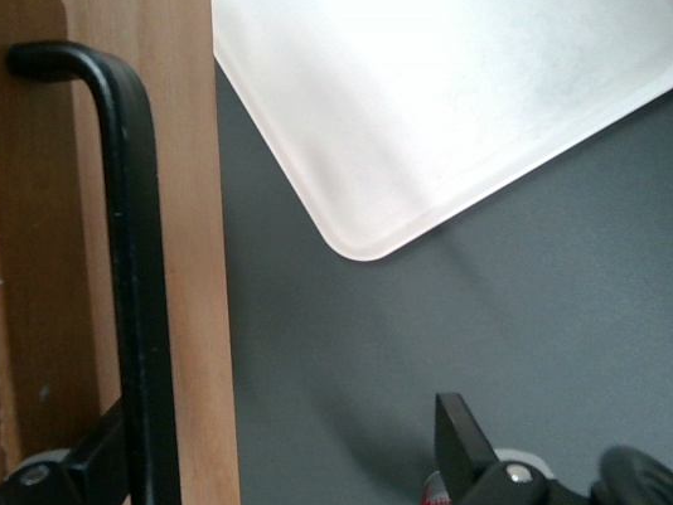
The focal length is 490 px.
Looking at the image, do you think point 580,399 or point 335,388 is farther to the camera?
point 335,388

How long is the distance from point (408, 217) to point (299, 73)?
5.21 inches

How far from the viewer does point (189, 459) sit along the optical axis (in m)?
0.187

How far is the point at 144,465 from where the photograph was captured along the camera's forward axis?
116mm

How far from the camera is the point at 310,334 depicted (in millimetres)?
383

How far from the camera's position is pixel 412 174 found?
0.341 metres

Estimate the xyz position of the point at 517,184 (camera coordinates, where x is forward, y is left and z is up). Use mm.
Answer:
(324, -119, 45)

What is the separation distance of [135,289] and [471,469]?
8.4cm

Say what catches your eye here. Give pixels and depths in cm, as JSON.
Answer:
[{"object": "handle", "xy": [136, 248], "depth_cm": 11.1}]

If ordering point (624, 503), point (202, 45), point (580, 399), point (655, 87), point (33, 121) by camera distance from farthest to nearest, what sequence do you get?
point (580, 399)
point (655, 87)
point (202, 45)
point (33, 121)
point (624, 503)

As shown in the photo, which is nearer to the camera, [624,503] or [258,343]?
[624,503]

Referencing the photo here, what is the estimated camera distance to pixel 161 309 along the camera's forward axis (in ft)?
0.389

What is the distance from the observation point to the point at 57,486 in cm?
9.7

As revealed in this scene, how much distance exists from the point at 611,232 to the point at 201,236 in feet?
0.845

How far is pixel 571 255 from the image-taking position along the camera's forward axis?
0.323 m

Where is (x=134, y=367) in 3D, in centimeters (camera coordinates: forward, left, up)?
(11.3, 4.7, -2.7)

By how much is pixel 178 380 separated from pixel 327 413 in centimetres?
22.8

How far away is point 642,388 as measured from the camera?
1.064ft
